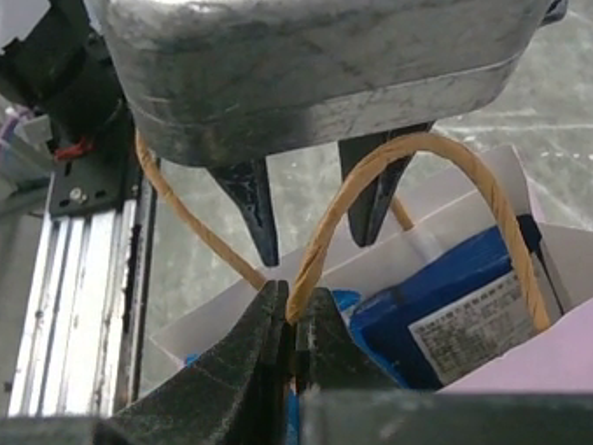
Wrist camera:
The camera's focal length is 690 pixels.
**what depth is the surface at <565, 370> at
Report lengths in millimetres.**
The camera is 183 mm from the surface at <565, 370>.

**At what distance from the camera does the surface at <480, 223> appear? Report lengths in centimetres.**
Roughly 25.1 cm from the viewpoint.

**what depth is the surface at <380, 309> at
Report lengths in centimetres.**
Roughly 24.9 cm.

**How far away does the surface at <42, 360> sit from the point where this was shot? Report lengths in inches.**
Depth: 20.4 in.

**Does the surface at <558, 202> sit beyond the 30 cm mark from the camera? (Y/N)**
Y.

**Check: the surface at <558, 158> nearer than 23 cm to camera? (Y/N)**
N.

